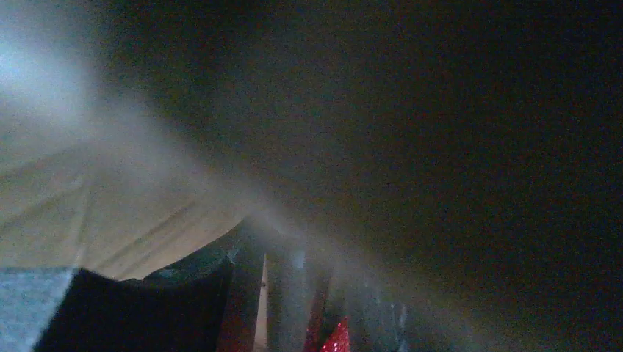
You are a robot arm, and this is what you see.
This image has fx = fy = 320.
Point column 232, row 277 has a depth from the camera of 81 mm.
In camera coordinates, point column 234, row 278 has a depth of 82 mm.
Judging by eye, point column 230, row 319 is 78 mm from the camera.
Point column 52, row 304 is at a depth of 31 mm.
Along the camera's viewing axis, point column 63, row 307 is 32 mm out.
The photo places point column 117, row 327 at a depth of 40 mm.
Point column 95, row 331 lies at roughly 36 mm from the camera.
